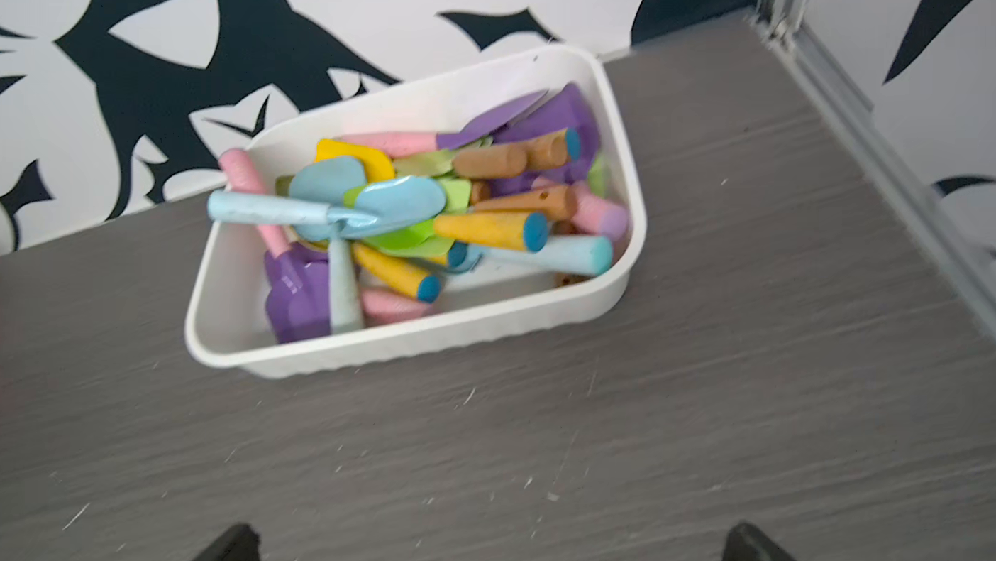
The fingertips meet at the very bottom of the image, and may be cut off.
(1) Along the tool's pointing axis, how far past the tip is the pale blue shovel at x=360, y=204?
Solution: ~0.336 meters
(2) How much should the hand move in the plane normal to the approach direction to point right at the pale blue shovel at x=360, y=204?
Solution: Left: 0.125 meters and down: 0.049 meters
